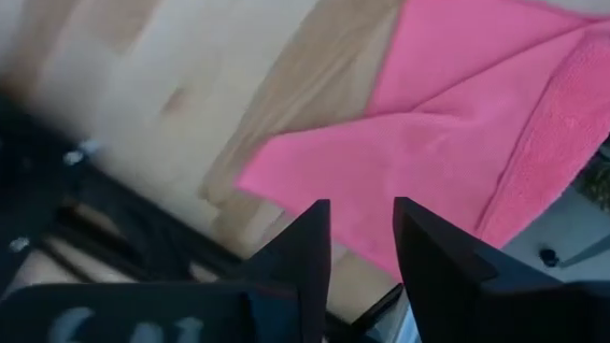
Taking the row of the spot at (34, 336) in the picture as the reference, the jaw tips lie above it.
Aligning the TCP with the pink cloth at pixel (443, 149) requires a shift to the right.
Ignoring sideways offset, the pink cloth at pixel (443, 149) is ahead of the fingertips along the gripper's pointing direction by 7 in.
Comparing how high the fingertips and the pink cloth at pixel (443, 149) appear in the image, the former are lower.
